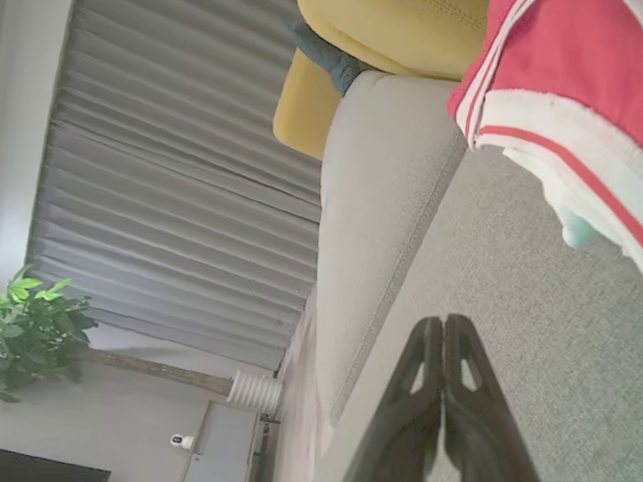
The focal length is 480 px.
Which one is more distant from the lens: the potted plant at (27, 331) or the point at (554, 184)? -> I'd go with the potted plant at (27, 331).
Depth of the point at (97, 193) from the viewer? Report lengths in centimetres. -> Roughly 392.9 centimetres.
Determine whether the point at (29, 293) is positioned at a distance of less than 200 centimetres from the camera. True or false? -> false
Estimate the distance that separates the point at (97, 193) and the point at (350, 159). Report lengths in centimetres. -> roughly 313.0 centimetres
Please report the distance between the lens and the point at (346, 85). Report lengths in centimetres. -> It's roughly 233.5 centimetres from the lens.
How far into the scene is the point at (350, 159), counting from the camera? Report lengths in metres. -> It's 1.267 metres away.
